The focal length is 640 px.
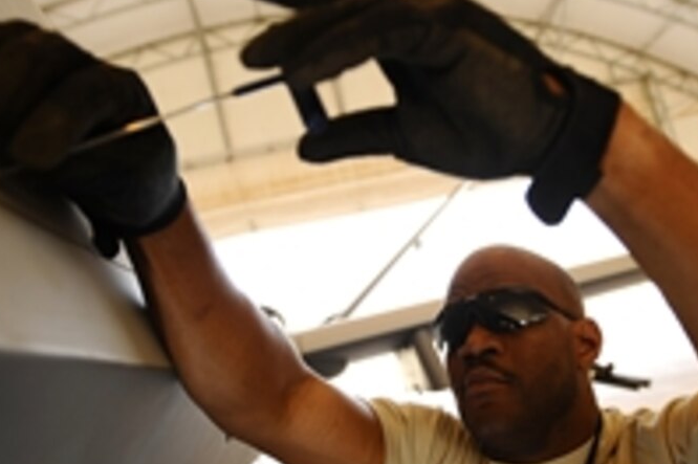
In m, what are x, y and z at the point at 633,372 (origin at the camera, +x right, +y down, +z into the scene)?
(5.86, 2.89, 12.44)

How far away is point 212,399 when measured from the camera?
1.27 metres

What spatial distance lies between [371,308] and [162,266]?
1424 cm

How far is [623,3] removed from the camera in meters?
14.4

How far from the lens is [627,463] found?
1424mm

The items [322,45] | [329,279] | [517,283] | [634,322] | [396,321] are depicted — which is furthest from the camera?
[634,322]

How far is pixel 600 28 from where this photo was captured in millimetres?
15613

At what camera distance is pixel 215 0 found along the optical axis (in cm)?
1379

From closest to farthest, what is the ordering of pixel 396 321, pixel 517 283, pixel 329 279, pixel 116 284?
pixel 116 284, pixel 517 283, pixel 396 321, pixel 329 279

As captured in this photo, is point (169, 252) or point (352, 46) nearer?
point (352, 46)

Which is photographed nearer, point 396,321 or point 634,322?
point 396,321

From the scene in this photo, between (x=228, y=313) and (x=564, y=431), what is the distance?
898 millimetres

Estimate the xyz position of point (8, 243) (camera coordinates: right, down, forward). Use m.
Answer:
(-0.38, 0.01, 0.75)

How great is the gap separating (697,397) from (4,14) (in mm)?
1517

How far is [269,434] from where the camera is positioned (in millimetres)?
1413

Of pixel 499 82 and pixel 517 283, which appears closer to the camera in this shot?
pixel 499 82

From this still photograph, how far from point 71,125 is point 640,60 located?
18379 millimetres

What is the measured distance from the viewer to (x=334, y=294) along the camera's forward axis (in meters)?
14.2

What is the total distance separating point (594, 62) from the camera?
1650 cm

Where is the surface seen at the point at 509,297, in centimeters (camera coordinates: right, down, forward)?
(43, 18, 165)

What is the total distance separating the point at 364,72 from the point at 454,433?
46.7 feet

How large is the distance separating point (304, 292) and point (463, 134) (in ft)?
43.8

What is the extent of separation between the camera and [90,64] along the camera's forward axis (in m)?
0.88
